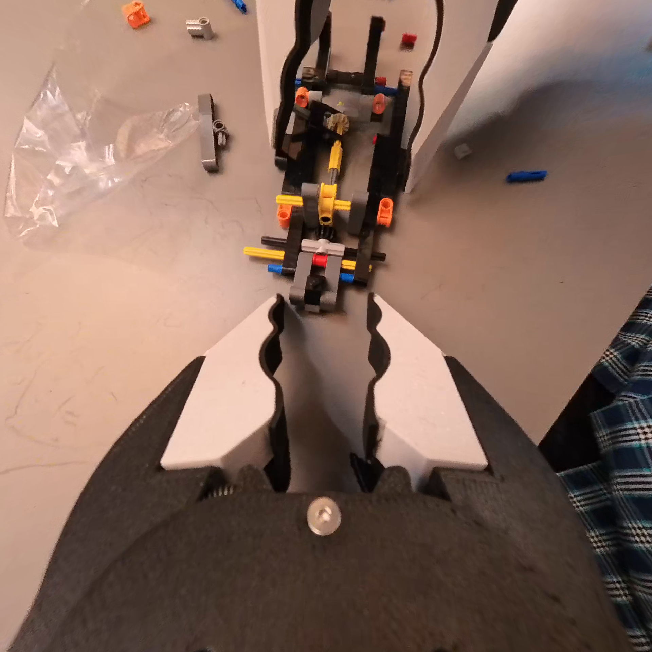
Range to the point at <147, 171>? 6.6 inches
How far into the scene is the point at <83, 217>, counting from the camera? 6.3 inches
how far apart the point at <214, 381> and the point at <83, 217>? 6.1 inches
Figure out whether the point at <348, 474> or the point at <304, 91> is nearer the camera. The point at <348, 474>
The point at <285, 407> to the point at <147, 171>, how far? 6.5 inches
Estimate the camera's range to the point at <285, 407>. 5.6 inches
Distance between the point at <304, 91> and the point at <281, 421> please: 8.0 inches
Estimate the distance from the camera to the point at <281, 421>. 3.0 inches
